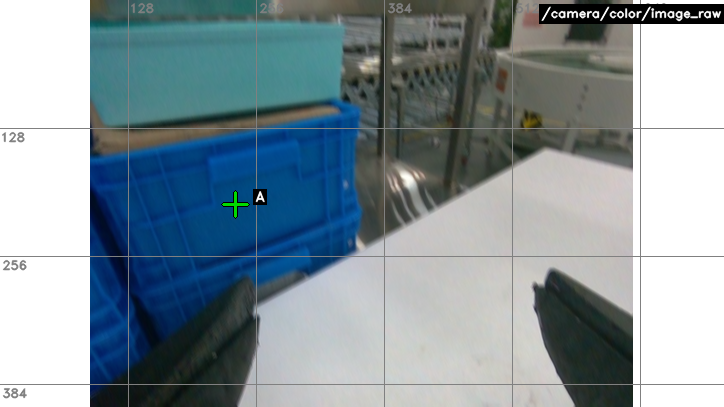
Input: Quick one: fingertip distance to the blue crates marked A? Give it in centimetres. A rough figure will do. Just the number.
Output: 35
